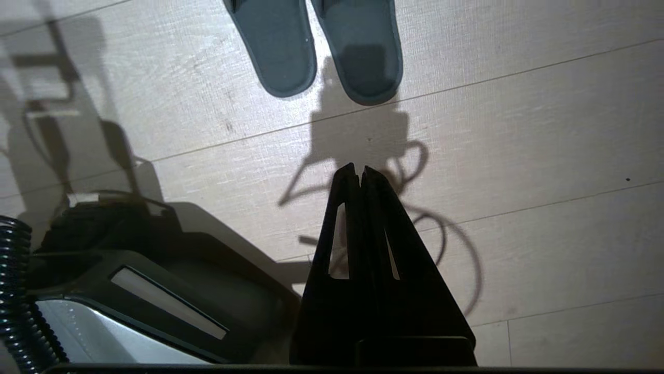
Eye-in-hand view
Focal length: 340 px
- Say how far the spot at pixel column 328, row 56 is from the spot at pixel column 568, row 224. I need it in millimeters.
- 436 mm
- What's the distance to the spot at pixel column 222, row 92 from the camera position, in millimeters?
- 448 mm
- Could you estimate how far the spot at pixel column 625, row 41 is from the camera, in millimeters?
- 424 mm
